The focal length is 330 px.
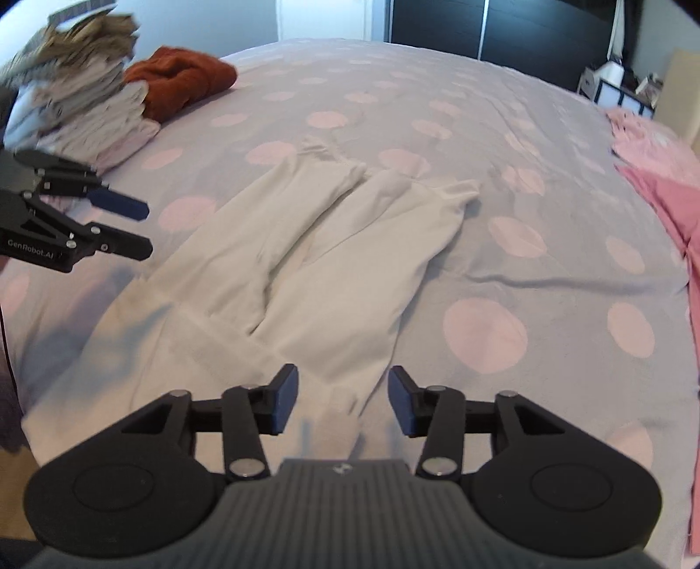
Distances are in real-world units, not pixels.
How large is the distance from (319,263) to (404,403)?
179 millimetres

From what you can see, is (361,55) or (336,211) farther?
(361,55)

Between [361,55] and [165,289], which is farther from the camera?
[361,55]

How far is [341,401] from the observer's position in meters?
0.201

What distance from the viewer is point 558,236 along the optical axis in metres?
0.327

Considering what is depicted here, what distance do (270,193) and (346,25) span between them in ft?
8.526

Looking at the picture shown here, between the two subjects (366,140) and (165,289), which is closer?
(165,289)

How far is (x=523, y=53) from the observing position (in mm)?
1563

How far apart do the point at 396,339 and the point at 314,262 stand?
0.295 ft

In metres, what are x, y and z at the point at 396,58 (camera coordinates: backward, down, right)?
(-0.944, -0.844, 0.182)

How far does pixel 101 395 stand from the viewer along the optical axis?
203mm

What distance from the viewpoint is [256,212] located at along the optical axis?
1.051 feet

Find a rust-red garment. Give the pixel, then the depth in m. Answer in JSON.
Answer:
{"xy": [184, 79], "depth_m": 0.512}

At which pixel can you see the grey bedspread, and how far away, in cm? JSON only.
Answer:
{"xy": [481, 145], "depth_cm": 46.8}

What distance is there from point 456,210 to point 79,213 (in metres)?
0.507

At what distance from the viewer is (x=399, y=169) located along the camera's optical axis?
39.8cm

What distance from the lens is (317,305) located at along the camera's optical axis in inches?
9.36

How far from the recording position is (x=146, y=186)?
378 mm

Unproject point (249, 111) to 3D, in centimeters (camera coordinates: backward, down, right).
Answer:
(-53.6, -34.9, -18.3)
